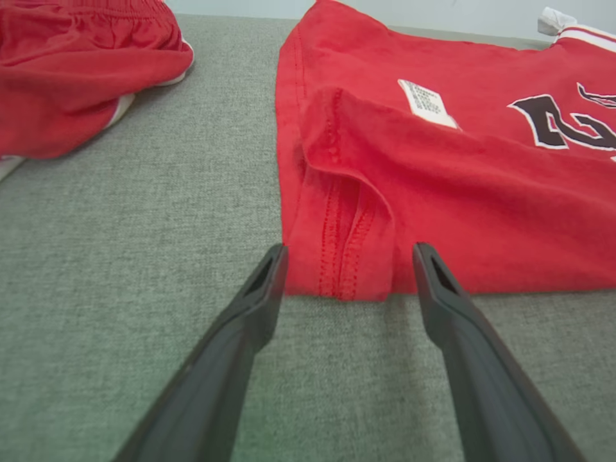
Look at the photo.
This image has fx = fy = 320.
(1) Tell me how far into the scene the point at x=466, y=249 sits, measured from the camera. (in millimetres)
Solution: Relative to the camera, the point at x=466, y=249 sits at a depth of 119 mm.
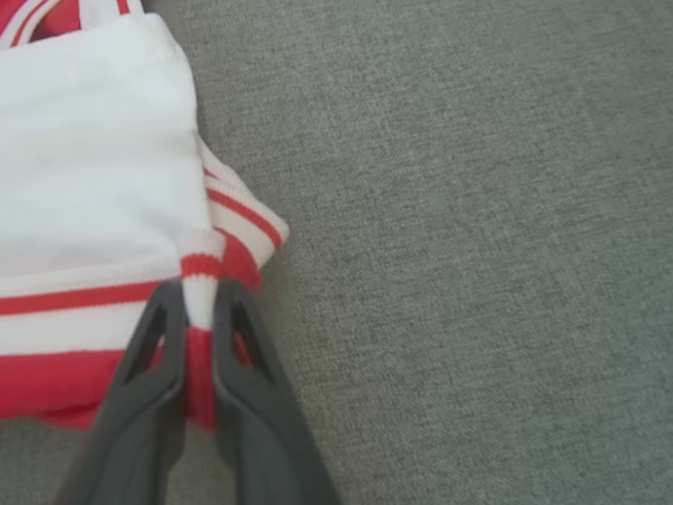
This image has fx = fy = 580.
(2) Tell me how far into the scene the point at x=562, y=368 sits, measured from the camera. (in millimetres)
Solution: Relative to the camera, the point at x=562, y=368 sits at a depth of 142 mm.
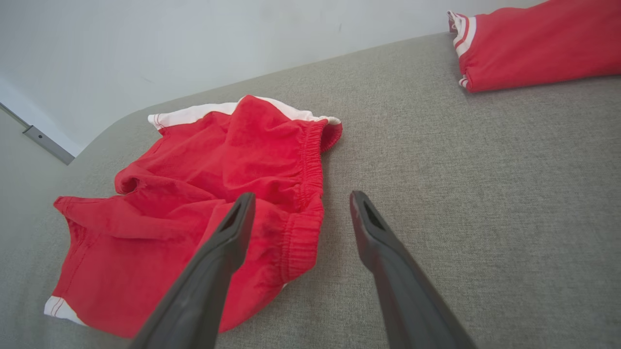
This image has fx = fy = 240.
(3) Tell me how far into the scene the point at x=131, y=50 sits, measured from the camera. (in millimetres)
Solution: Relative to the camera, the point at x=131, y=50 sits at a depth of 602 mm.
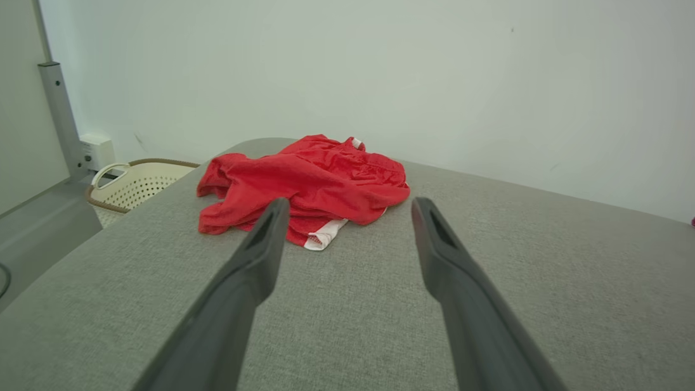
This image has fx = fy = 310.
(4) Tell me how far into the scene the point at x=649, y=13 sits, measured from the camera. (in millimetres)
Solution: Relative to the camera, the point at x=649, y=13 sits at a depth of 492 mm.
